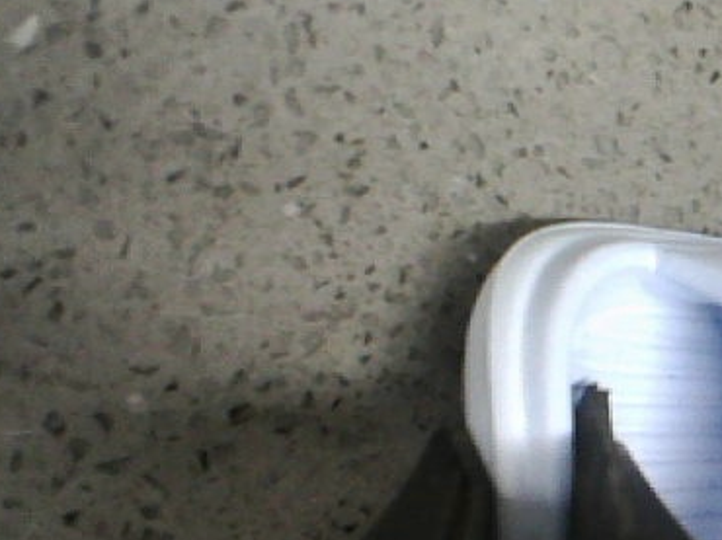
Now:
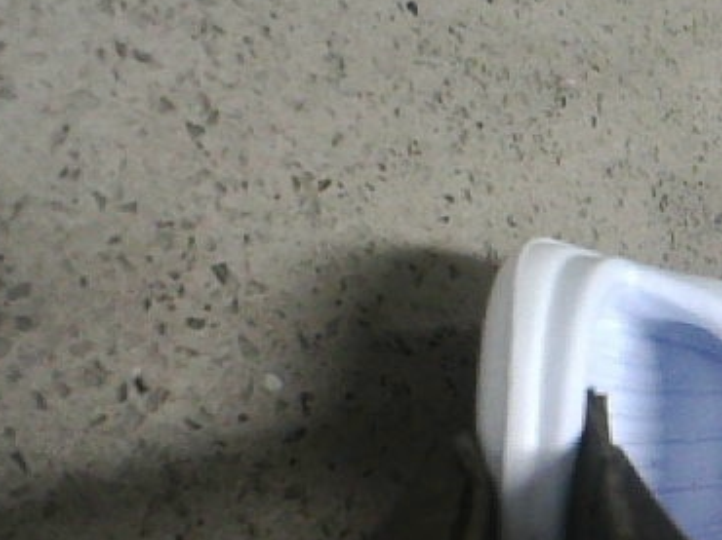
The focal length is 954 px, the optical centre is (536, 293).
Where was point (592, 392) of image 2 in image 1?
moved
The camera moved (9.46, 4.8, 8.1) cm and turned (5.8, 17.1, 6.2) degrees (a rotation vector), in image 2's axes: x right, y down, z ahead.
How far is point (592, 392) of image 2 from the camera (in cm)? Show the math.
Same point in image 1: it moved, so can't triangulate
Estimated depth ≈ 12.9 cm
